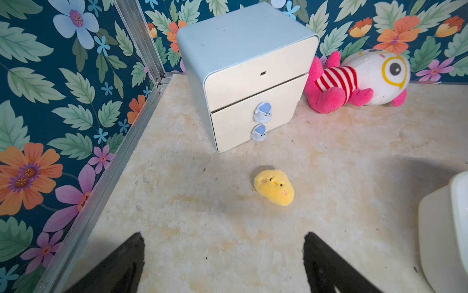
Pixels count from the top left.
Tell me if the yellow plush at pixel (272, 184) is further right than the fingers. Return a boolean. True
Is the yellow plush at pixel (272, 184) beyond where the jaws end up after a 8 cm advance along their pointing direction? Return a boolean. True
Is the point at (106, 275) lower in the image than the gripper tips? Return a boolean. True
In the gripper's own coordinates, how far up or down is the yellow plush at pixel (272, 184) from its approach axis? Down by 8.0 cm
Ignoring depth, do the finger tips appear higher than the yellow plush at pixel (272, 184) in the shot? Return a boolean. False
